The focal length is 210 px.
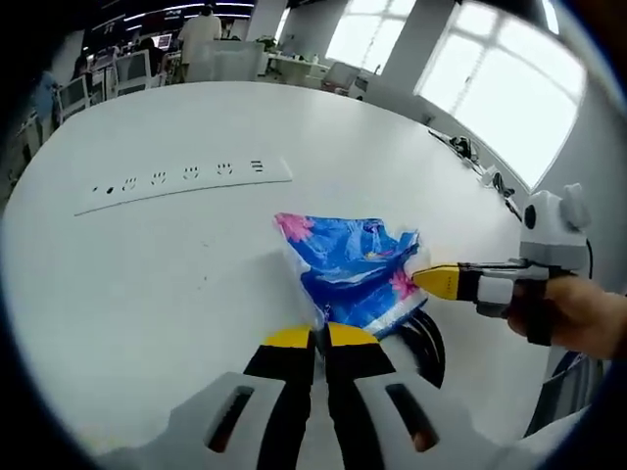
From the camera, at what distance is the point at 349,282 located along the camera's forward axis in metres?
0.125

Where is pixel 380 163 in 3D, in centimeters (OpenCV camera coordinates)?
(11.3, -13.1, 36.4)

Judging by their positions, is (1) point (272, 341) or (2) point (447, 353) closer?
(1) point (272, 341)

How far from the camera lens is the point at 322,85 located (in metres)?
2.175

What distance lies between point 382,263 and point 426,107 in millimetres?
2512

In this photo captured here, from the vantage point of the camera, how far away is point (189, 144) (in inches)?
9.20

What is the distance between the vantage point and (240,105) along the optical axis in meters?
0.372

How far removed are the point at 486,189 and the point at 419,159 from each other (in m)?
0.483

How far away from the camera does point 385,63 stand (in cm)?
201.3

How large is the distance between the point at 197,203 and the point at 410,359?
0.246 m

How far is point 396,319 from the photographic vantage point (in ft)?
0.455

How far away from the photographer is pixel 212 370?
0.098m

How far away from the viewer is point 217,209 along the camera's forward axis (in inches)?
7.17

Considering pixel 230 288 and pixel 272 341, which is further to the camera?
pixel 230 288

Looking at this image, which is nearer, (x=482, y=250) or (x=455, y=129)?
(x=482, y=250)

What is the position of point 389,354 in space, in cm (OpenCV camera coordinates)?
(5.6, 10.0, 14.1)

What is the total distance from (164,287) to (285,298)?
9.7cm

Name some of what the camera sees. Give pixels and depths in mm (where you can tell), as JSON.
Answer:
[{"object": "blue packet", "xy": [354, 266], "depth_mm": 136}, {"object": "dark ring", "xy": [429, 345]}]
